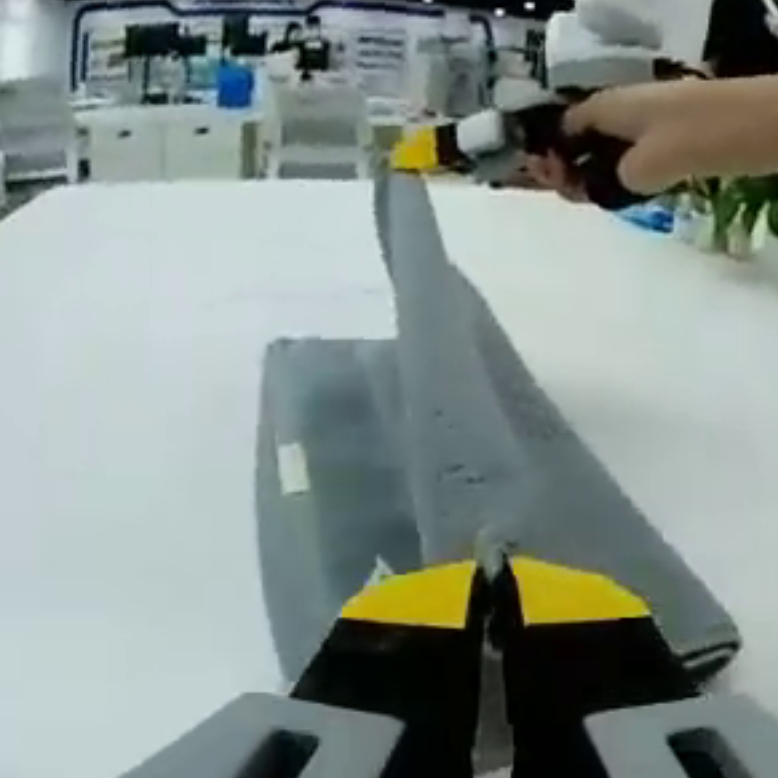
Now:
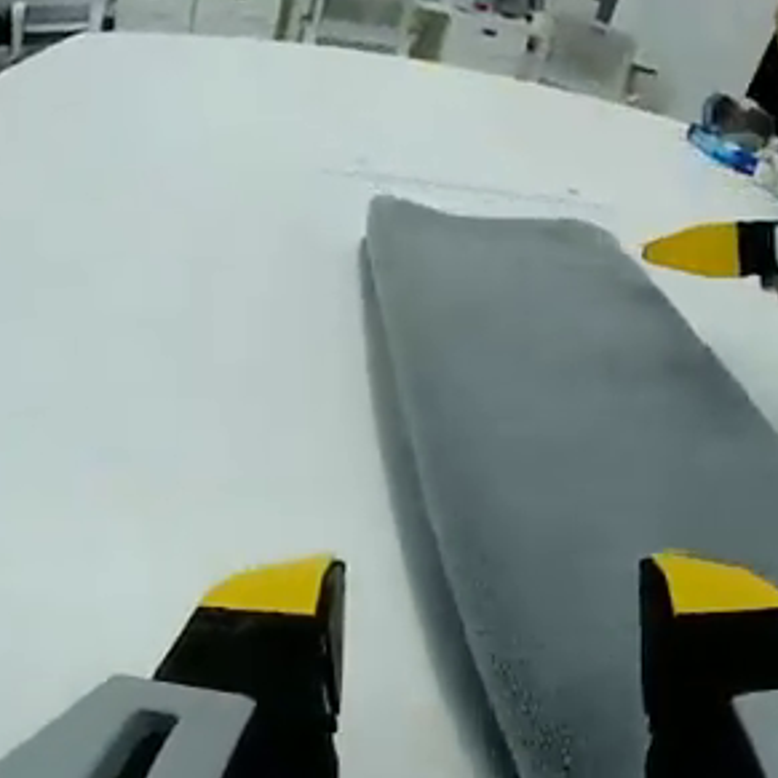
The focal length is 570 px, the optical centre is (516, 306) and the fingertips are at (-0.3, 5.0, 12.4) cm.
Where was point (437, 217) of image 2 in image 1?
[323, 346]
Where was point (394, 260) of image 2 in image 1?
[284, 392]
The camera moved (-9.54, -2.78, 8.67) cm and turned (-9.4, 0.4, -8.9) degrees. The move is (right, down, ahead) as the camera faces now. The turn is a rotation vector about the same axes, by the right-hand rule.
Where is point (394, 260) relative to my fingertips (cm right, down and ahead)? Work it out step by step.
Same point in image 1: (284, 392)
Lens distortion: too large to triangulate
Depth ≈ 30.8 cm
Right of the camera = (x − centre x) × depth / focal length = (394 − 516) × 30.8 / 570 = -6.6 cm
Down from the camera = (y − centre y) × depth / focal length = (260 − 306) × 30.8 / 570 = -2.5 cm
From the fingertips = (right, down, depth) − fingertips = (-6.6, -2.5, 30.8) − (-0.3, 5.0, 12.4) = (-6.3, -7.5, 18.4) cm
If I closed now, would that point be between the fingertips? no
